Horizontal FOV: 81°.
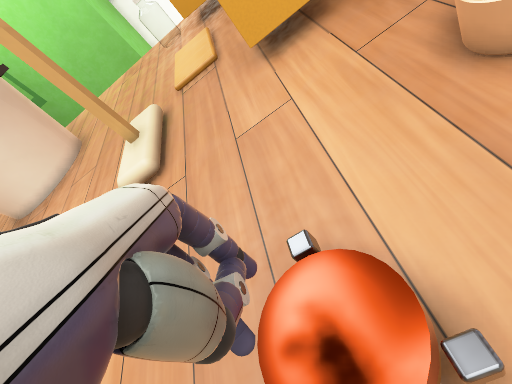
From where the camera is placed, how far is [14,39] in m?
0.489

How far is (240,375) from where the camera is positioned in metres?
0.266

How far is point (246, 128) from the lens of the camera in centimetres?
49.0

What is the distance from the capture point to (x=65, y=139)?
3.331 feet

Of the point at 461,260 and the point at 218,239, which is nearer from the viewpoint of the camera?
the point at 218,239

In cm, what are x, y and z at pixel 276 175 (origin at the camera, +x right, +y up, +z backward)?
(2.6, 2.1, -38.5)

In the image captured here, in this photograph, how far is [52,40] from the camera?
212.2cm

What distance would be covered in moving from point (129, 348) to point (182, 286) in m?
0.020

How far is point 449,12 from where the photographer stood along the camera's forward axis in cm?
36.6

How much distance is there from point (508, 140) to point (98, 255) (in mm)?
305

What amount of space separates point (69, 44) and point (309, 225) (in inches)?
100.97

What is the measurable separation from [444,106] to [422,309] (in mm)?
223

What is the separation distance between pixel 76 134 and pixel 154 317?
54.77 inches

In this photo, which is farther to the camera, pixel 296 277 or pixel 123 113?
pixel 123 113

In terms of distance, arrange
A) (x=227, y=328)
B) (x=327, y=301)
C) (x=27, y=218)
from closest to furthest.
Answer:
(x=227, y=328)
(x=327, y=301)
(x=27, y=218)

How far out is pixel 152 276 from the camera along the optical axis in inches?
3.11

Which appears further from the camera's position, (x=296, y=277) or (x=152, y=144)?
(x=152, y=144)

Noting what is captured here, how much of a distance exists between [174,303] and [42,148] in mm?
1082

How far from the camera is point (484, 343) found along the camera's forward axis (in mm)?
143

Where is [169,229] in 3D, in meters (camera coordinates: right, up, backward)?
(-0.031, -0.014, -0.108)

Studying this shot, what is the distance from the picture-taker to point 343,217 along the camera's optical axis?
29.4 centimetres

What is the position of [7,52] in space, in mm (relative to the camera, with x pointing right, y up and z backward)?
(-1758, 987, -2118)

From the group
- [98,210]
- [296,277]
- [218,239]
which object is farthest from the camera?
[296,277]
